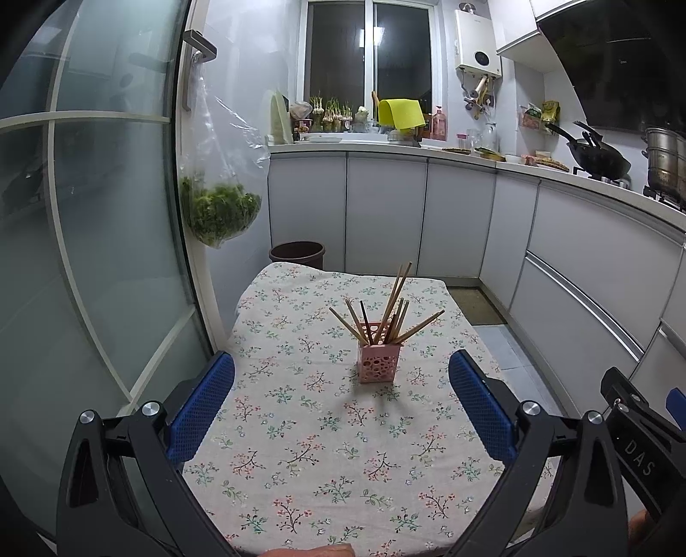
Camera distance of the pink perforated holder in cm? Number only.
46.1
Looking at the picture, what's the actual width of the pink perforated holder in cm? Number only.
7.4
